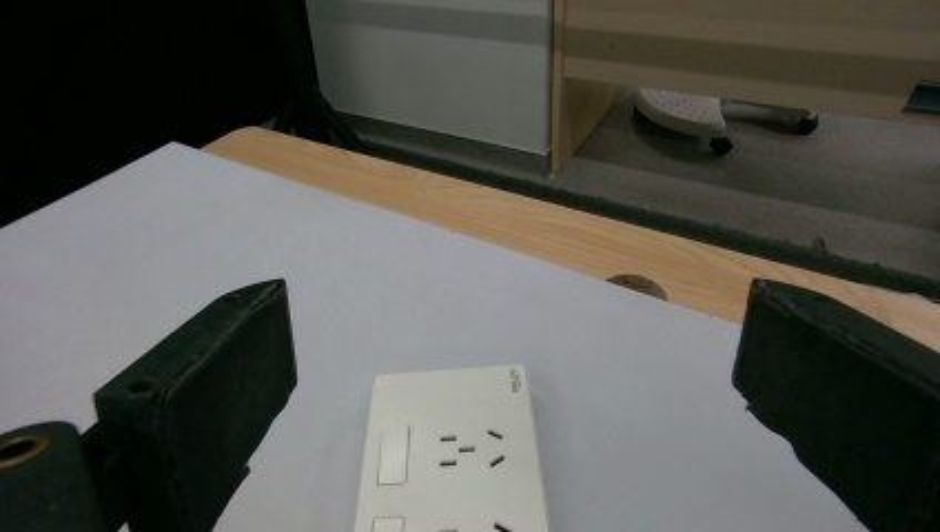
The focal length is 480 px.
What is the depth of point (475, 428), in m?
0.240
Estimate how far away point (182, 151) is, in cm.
55.6
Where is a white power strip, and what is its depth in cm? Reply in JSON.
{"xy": [451, 471], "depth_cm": 22.5}
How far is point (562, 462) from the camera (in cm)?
24.8
